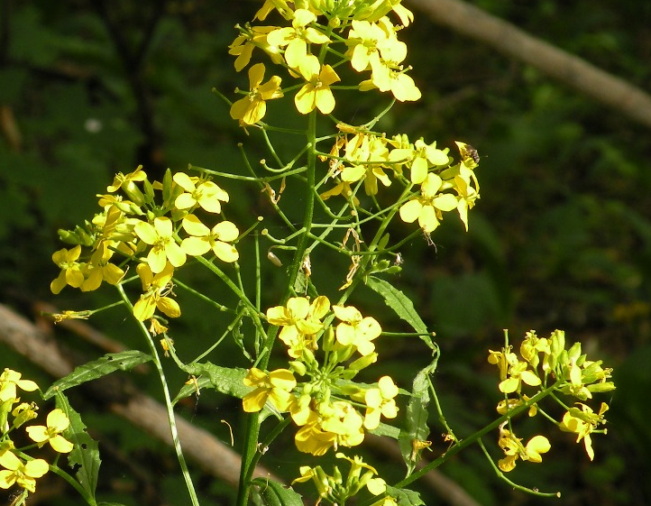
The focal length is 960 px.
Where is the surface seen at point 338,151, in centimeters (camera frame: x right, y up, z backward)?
(2, 12, -113)

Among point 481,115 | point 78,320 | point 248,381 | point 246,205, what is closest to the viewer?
point 248,381

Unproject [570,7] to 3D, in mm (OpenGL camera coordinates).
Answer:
(1721, 1723, -6843)

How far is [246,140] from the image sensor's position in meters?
3.58

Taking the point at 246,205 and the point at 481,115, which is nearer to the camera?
the point at 246,205

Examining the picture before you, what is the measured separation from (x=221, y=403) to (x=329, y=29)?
2055 mm

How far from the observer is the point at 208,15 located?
693cm

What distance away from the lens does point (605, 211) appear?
577 cm

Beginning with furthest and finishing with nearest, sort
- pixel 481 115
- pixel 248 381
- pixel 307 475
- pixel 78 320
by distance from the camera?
1. pixel 481 115
2. pixel 78 320
3. pixel 307 475
4. pixel 248 381

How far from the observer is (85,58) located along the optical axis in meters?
4.53

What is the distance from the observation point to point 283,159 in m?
3.16

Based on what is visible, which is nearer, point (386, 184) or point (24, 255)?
point (386, 184)

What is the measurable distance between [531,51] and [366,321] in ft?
8.37

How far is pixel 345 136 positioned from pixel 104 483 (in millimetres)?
2514

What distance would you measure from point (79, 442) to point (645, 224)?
13.8 feet

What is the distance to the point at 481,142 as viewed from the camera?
527 cm

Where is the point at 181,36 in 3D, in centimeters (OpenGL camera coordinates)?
(-74, 112, -498)

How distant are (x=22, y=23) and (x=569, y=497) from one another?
9.56 ft

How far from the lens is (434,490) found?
2462mm

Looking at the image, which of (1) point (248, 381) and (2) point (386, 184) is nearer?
(1) point (248, 381)

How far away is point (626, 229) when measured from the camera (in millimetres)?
5635

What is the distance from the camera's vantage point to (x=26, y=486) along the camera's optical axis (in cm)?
100

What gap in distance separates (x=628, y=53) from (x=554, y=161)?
1300 millimetres
